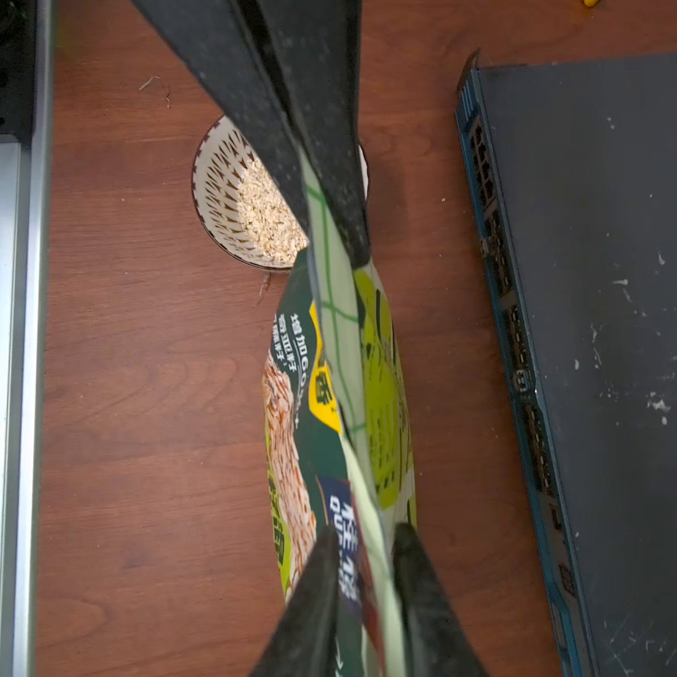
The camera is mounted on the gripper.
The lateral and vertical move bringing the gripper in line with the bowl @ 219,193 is eleven centimetres left and five centimetres up.
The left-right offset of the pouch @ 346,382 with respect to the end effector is one centimetre left.
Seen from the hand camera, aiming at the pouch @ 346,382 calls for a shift up.
